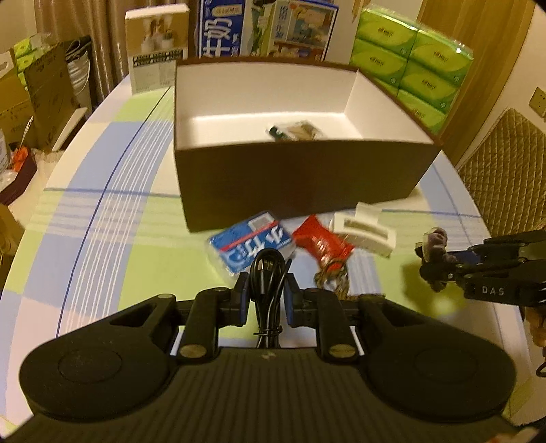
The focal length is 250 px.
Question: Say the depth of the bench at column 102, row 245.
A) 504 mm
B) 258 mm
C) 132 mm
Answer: B)

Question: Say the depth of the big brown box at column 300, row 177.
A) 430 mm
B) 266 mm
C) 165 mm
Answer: B)

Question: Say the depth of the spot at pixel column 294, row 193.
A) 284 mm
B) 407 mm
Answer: A)

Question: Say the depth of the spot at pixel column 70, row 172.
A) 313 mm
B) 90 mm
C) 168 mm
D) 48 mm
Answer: A)

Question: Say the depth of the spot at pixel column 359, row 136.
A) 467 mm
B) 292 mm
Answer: A)

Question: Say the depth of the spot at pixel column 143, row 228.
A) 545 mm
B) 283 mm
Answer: B)

